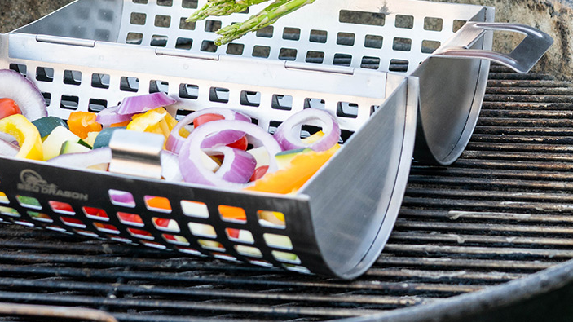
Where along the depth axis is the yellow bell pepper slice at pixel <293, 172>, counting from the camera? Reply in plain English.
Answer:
61.0 centimetres or so.
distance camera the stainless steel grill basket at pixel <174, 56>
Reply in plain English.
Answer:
The stainless steel grill basket at pixel <174, 56> sits about 71.7 centimetres away.
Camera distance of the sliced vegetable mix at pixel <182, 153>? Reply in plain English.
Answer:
The sliced vegetable mix at pixel <182, 153> sits about 63.7 centimetres away.
